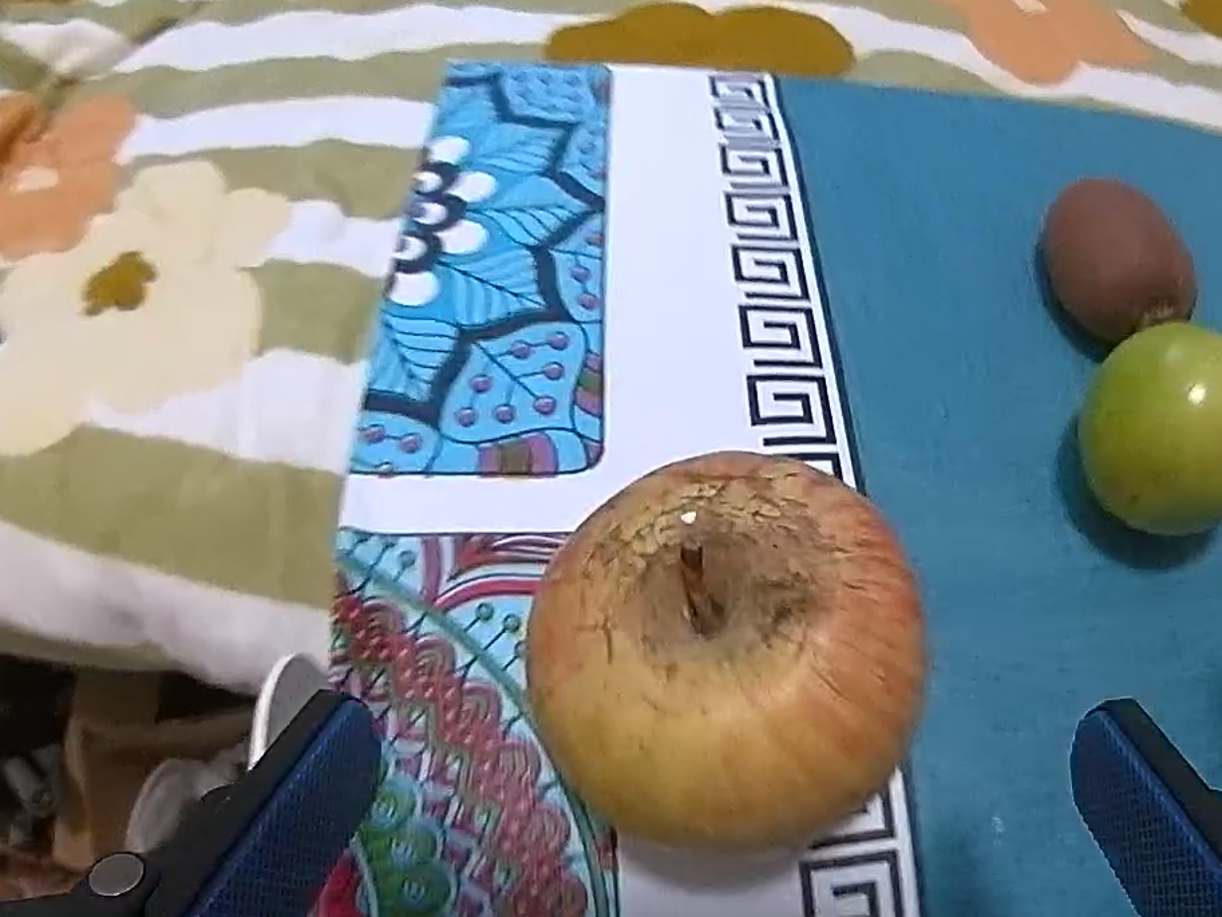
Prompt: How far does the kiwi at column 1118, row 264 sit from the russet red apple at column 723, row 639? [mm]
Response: ~173 mm

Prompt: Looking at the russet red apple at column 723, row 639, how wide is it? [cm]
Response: ~6.5 cm

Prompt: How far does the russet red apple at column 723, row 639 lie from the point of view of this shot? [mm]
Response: ~122 mm

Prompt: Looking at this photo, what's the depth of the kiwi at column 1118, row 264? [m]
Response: ~0.220 m

